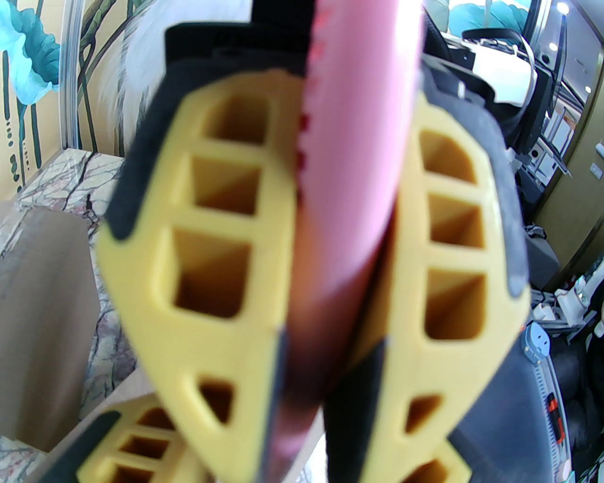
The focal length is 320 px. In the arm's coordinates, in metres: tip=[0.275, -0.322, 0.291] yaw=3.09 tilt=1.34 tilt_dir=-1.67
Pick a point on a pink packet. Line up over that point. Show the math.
Pink packet: at (358, 141)
Where the gripper would land: (258, 377)
Offset right in the picture ≈ -0.004 m
Offset up in the picture ≈ -0.009 m, after correcting for the viewing angle (in raw pixels, the point is above the landing spot)
Picture right, in the arm's axes = (cos(yaw), sin(yaw)) = (cos(3.09), sin(3.09)) = (-0.999, 0.052)
Picture up, in the arm's axes = (-sin(yaw), cos(yaw)) = (-0.052, -0.999)
Move = offset right × picture right + offset up × picture up = -0.004 × (-0.999, 0.052) + (-0.009) × (-0.052, -0.999) = (0.004, 0.009) m
Goal = tip + move = (0.275, -0.322) + (0.004, 0.009) = (0.279, -0.313) m
Distance to move = √(0.004² + 0.009²) = 0.010 m
Already lined up (within 0.02 m)? 0.010 < 0.02, so yes
